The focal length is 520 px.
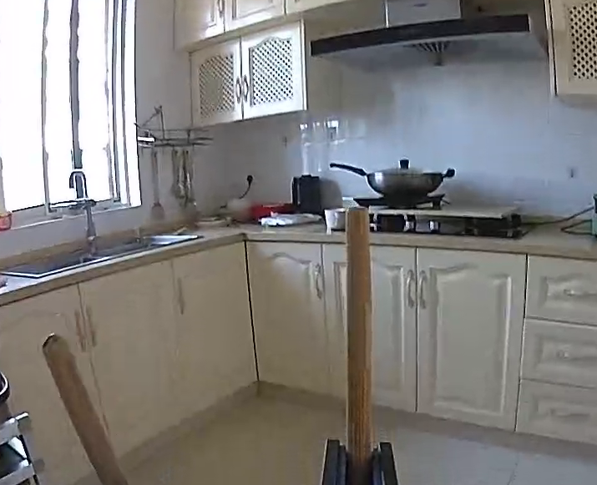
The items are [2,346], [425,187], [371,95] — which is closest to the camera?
[2,346]

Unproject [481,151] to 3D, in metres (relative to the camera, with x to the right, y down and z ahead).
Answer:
(0.750, -0.400, 2.058)

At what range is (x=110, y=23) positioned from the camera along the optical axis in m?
2.312

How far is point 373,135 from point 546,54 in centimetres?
87.9

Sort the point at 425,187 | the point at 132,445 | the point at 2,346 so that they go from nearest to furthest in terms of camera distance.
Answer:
the point at 2,346 → the point at 132,445 → the point at 425,187

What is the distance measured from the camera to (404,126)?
2.243 metres

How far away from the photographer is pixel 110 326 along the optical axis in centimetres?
164.7

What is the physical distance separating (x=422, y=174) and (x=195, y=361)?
115.4cm

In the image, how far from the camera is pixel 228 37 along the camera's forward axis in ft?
7.954

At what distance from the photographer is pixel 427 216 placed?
74.66 inches

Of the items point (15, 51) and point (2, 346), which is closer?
point (2, 346)

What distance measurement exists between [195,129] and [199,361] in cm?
128.7

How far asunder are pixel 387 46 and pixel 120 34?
1.332 meters

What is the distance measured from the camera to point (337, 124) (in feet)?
8.019

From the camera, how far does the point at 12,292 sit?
4.435ft

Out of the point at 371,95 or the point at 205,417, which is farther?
the point at 371,95

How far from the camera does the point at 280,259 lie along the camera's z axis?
212.5cm

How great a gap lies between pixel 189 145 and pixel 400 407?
5.497ft

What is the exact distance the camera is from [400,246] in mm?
1807

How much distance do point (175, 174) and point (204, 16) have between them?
827 millimetres

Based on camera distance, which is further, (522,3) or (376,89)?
(376,89)

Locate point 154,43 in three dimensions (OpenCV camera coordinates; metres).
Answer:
(-0.744, -1.029, 2.446)

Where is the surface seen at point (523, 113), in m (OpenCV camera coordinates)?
(0.889, -0.556, 1.928)
